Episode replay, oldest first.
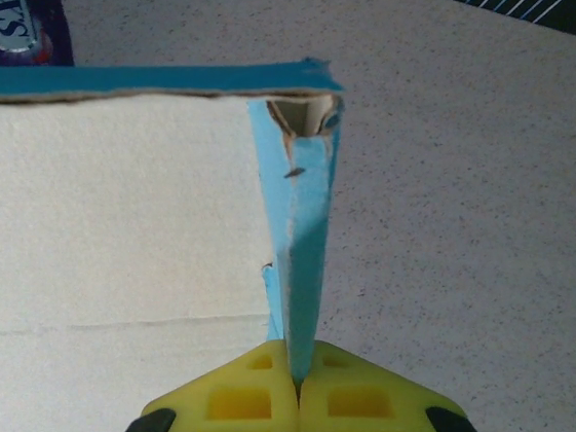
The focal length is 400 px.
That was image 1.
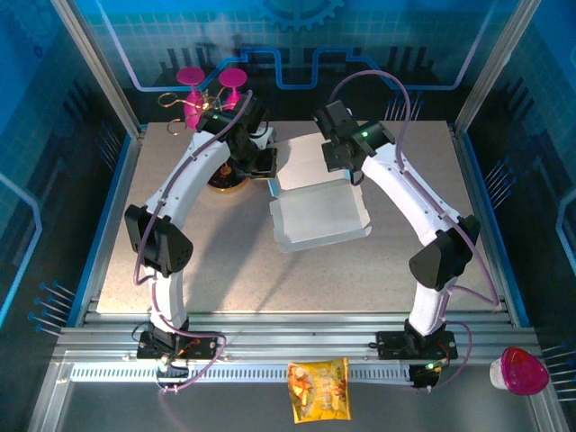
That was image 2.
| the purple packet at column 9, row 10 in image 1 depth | 0.320 m. |
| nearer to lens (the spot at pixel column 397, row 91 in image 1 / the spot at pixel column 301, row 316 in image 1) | The spot at pixel column 301, row 316 in image 1. |
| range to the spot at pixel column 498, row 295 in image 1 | 0.398 m. |
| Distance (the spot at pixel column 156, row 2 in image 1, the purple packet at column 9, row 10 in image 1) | 0.122 m. |
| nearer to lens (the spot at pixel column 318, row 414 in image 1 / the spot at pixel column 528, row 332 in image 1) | The spot at pixel column 318, row 414 in image 1. |
